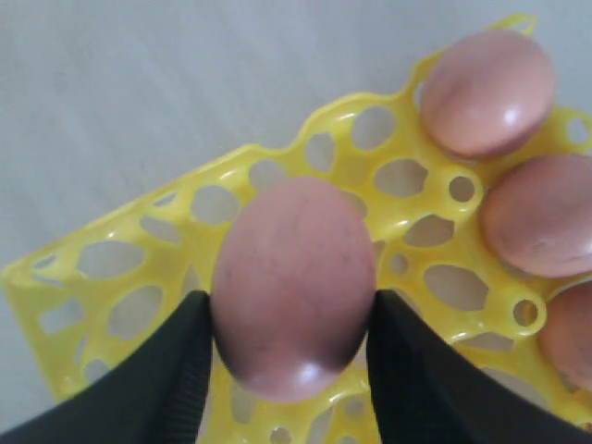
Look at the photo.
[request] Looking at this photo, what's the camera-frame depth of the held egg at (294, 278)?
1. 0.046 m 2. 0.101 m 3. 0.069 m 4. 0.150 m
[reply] 2. 0.101 m
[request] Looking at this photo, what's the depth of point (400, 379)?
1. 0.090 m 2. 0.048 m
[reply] 1. 0.090 m
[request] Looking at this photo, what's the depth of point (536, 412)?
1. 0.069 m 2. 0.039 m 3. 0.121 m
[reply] 1. 0.069 m
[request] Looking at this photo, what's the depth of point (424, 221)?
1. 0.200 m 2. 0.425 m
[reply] 1. 0.200 m
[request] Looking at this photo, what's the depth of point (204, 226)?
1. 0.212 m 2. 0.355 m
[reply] 1. 0.212 m
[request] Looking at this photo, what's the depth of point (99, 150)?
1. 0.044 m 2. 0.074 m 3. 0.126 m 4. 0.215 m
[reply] 4. 0.215 m
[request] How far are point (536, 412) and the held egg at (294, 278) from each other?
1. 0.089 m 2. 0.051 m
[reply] 2. 0.051 m
